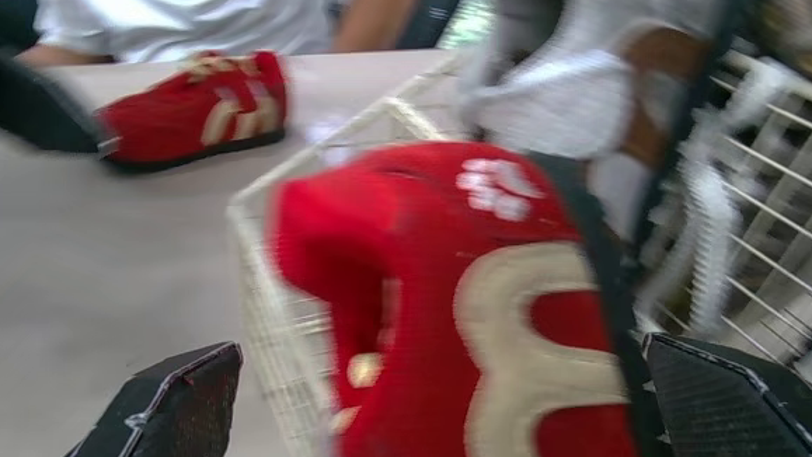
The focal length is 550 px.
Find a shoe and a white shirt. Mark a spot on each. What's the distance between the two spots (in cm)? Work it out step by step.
Shoe: pixel (222, 105), depth ≈ 39.3 cm
White shirt: pixel (125, 9), depth ≈ 71.6 cm
Difference across the image ≈ 33.6 cm
Depth difference = 71.6 - 39.3 = 32.3 cm
Total distance = √(difference across the image² + depth difference²) = √(33.6² + 32.3²) = 46.6 cm
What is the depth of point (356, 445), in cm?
11.0
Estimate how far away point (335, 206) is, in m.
0.119
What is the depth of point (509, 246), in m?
0.118
